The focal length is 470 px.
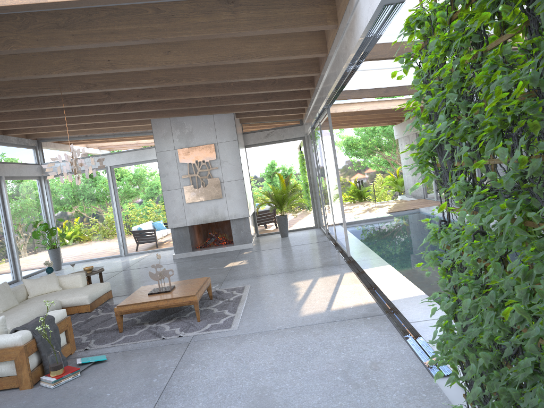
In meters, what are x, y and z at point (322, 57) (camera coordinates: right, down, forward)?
(0.72, -2.12, 6.79)

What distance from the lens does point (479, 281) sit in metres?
2.12

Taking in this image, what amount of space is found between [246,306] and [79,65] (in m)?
3.89

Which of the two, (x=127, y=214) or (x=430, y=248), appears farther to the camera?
(x=127, y=214)

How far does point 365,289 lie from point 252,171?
7970 mm

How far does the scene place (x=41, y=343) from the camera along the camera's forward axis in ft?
15.3

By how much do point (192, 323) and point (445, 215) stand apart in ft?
28.8

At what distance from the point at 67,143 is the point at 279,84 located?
26.5 feet

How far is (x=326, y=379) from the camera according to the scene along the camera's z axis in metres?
3.74

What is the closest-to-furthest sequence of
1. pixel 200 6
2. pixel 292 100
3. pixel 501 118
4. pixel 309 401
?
pixel 501 118 → pixel 309 401 → pixel 200 6 → pixel 292 100

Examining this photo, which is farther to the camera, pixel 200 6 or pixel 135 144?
pixel 135 144

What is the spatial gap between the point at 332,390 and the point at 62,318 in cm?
333

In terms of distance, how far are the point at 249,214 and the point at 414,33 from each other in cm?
958

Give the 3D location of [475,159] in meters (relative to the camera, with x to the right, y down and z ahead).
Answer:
(0.88, -0.19, 2.03)

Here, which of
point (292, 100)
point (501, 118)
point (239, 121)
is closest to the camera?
point (501, 118)

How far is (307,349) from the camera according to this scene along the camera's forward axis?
4.43 metres

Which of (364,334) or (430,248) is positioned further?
(430,248)

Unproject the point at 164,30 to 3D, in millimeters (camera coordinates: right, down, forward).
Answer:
(-1147, -1855, 5024)

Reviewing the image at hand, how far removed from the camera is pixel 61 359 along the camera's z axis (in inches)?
179

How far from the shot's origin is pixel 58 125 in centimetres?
1109

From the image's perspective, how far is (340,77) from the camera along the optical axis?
5.81m

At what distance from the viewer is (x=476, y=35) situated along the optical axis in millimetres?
1796

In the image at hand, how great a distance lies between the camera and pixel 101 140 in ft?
45.1
